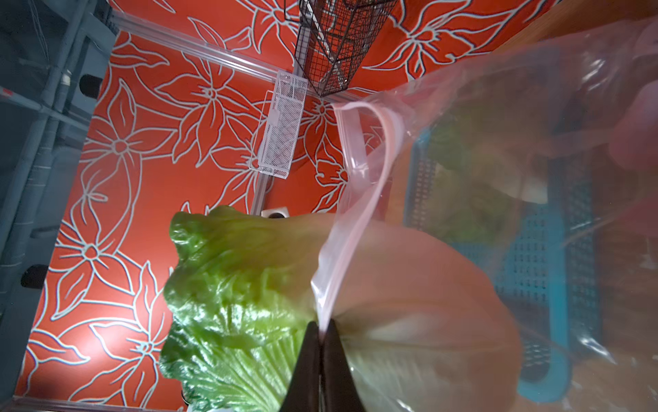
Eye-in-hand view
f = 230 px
camera depth of the spot at pixel (92, 135)	67.6 centimetres
the spot at pixel (54, 296) camera distance	65.4 centimetres
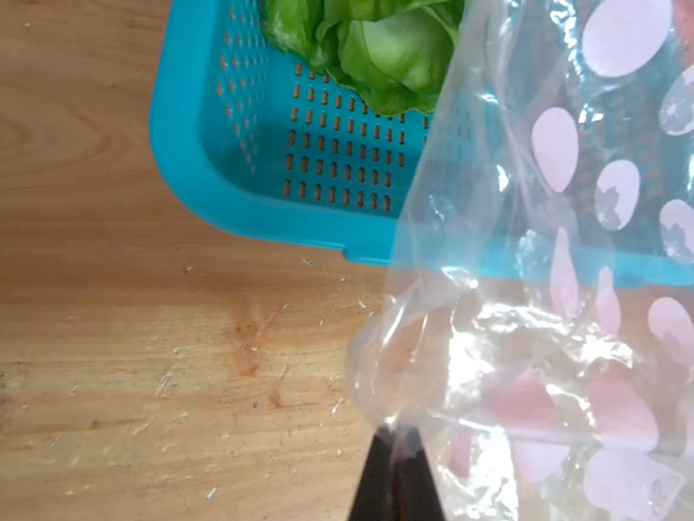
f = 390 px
camera depth of the spot at pixel (49, 19)	21.7 centimetres
the spot at pixel (387, 234) camera distance	13.6 centimetres
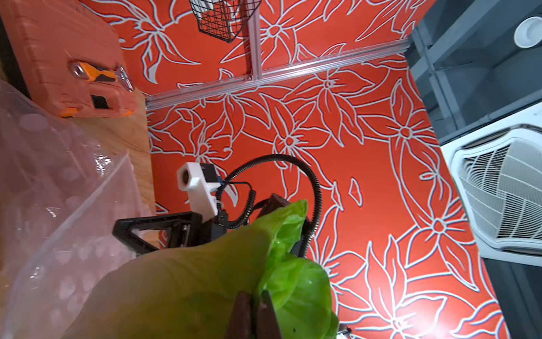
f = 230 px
camera depth of the spot at pixel (384, 278)	70.7 centimetres
the spot at pixel (1, 68) camera distance	28.5 centimetres
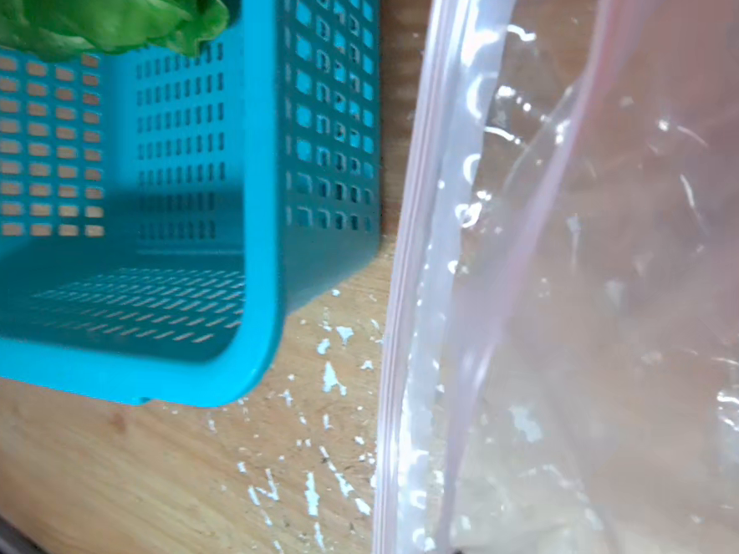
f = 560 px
camera depth of the spot at pixel (303, 490)	30.3 centimetres
the spot at pixel (341, 243) camera distance	21.8 centimetres
